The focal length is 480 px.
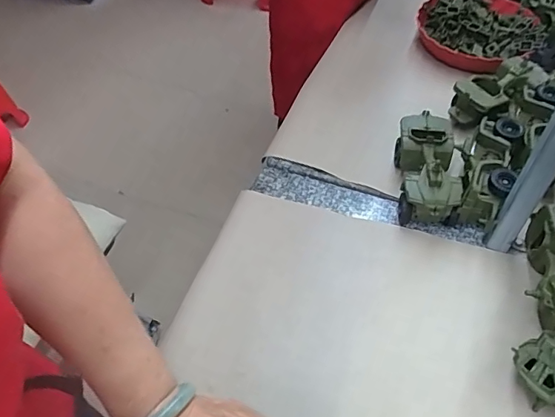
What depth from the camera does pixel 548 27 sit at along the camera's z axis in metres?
0.91

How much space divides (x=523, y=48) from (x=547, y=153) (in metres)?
0.45

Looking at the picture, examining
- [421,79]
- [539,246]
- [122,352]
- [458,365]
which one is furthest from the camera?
[421,79]

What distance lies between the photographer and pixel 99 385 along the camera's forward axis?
0.36 meters

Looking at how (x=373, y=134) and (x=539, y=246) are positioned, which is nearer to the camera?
(x=539, y=246)

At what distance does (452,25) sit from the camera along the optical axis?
2.996 feet

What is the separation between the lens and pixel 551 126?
1.687 feet

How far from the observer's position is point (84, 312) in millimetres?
351

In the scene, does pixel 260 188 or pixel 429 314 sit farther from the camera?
pixel 260 188

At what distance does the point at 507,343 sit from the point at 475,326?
42mm

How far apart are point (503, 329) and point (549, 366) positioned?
0.265 ft

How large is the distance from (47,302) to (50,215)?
6.1 centimetres

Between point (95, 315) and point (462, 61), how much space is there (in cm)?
80.7

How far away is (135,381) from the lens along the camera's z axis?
0.36 metres

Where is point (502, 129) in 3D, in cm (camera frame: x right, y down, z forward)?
(34.1, -11.9, 70.0)

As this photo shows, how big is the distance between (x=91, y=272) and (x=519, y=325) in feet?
1.59

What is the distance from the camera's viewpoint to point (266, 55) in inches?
98.38

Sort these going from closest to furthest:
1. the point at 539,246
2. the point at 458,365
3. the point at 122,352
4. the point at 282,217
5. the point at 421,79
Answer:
the point at 122,352 < the point at 458,365 < the point at 539,246 < the point at 282,217 < the point at 421,79

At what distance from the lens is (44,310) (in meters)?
0.35

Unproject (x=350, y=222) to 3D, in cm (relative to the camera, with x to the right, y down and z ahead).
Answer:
(10.8, 2.2, 68.5)

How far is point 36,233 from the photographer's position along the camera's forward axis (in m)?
0.34

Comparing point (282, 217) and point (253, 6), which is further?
point (253, 6)

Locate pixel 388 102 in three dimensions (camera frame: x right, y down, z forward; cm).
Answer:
(24.9, -23.4, 105.7)
